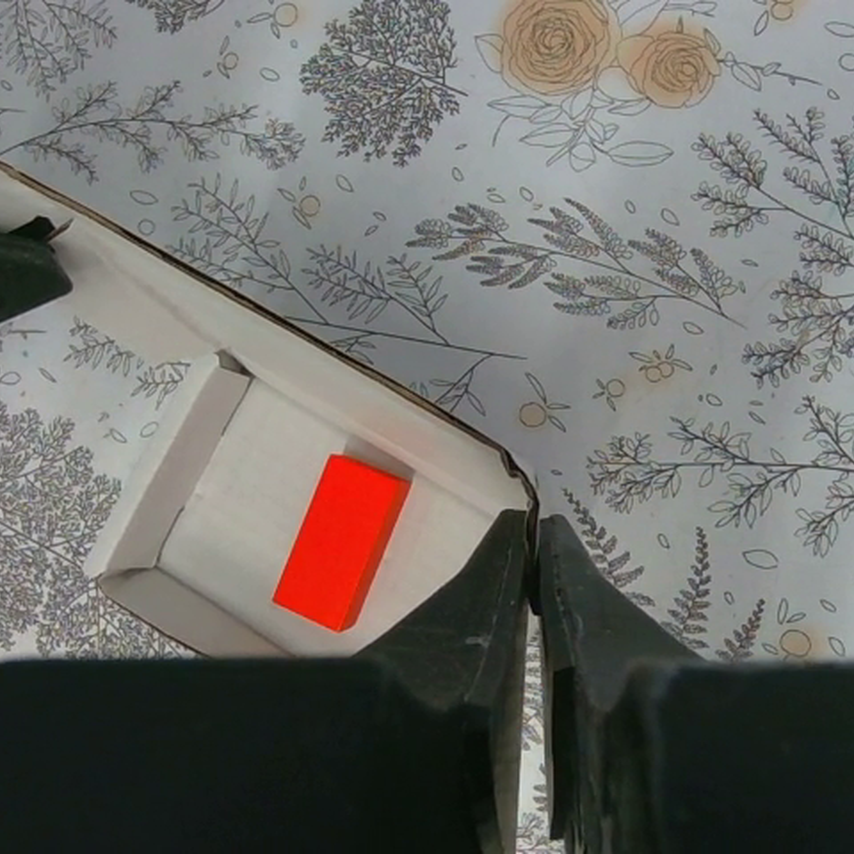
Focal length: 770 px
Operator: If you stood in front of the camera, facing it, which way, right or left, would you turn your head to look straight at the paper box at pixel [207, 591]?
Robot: Right.
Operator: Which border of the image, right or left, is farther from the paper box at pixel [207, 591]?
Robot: Right.
